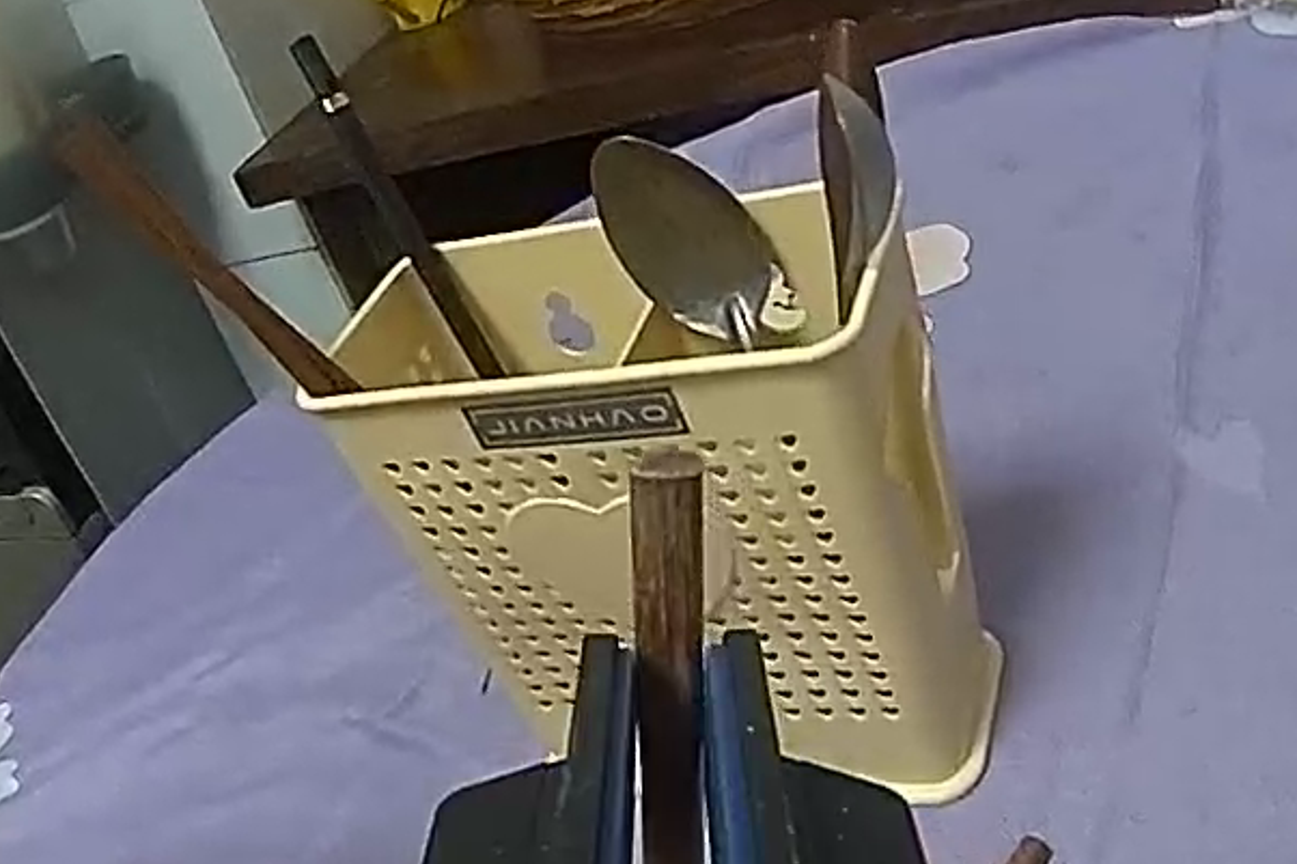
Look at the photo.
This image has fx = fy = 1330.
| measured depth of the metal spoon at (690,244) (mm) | 321 |
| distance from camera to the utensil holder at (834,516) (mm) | 279 |
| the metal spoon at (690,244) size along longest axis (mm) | 57 |
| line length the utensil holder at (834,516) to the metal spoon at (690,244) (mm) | 79 |
